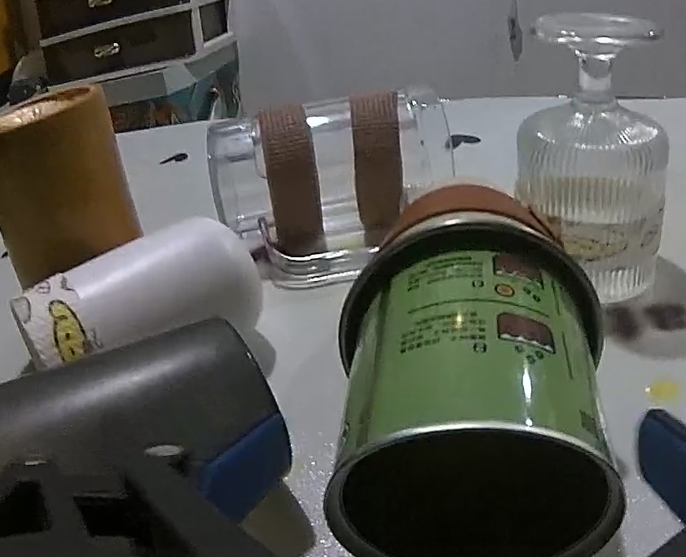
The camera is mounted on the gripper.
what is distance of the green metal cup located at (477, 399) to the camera About 124 mm from the camera.
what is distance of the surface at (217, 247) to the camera About 247 mm from the camera.
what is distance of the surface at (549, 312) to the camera About 152 mm from the camera.
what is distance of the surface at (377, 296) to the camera About 181 mm from the camera.
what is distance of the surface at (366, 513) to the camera About 146 mm from the camera.
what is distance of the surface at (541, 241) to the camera About 168 mm from the camera.
